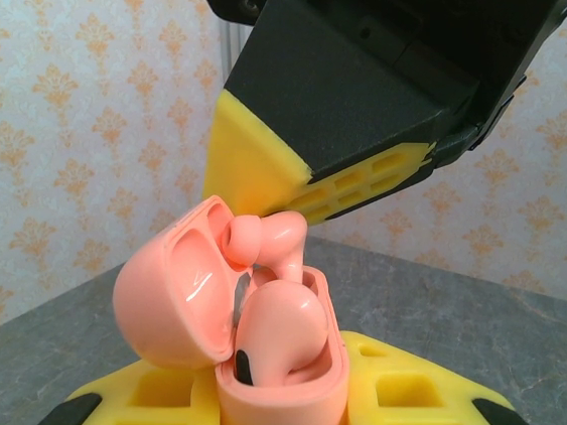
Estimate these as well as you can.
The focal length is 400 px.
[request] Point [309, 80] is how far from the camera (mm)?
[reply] roughly 98 mm
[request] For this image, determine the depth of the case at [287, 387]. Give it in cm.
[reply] roughly 5.7 cm
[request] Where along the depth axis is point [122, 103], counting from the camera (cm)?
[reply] roughly 59.5 cm
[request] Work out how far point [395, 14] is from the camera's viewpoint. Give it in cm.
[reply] roughly 10.0 cm
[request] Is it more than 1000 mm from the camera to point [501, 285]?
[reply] no
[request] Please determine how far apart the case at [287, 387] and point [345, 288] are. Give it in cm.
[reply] roughly 53.6 cm
